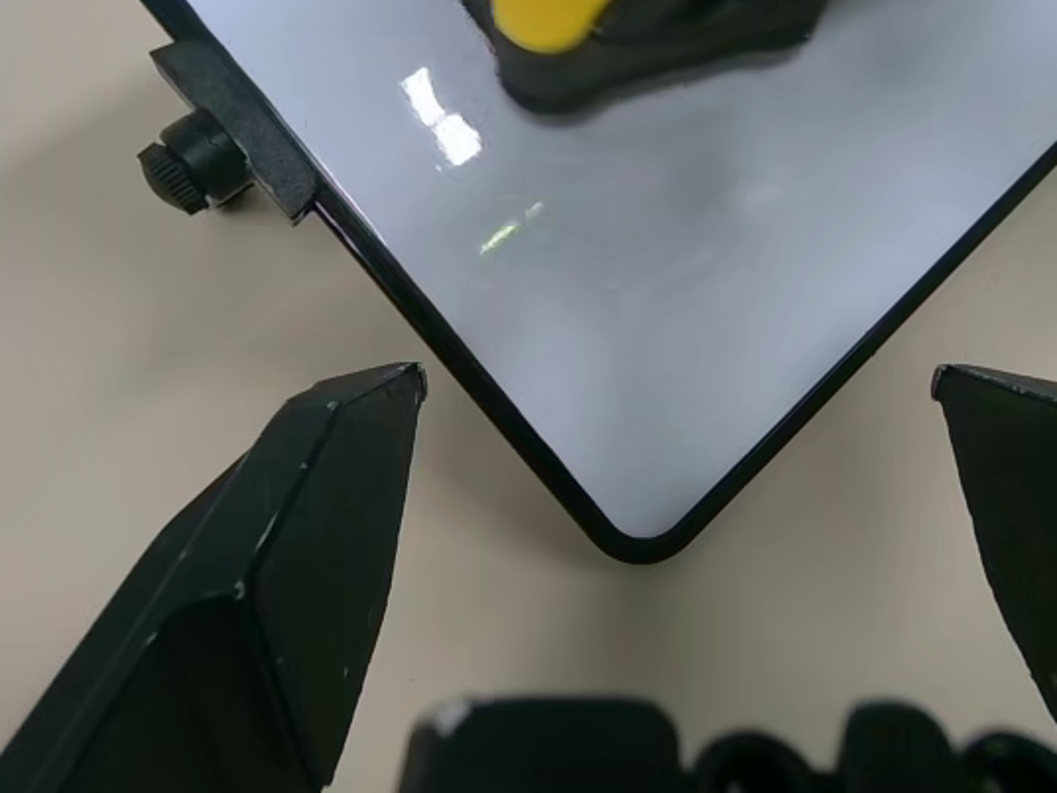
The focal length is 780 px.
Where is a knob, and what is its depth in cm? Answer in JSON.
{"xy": [189, 164], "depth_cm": 12.1}
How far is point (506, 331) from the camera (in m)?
0.14
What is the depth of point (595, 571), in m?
0.15
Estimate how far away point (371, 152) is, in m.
0.13
